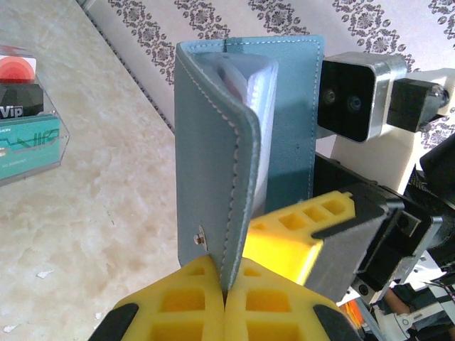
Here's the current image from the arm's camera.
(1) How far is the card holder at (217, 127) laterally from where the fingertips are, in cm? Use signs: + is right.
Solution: -0.2
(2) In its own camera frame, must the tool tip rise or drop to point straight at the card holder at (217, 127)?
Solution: up
